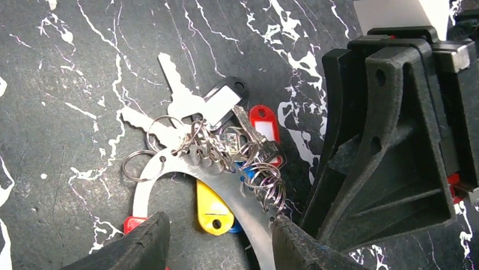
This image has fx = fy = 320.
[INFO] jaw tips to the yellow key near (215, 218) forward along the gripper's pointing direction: 0.024 m
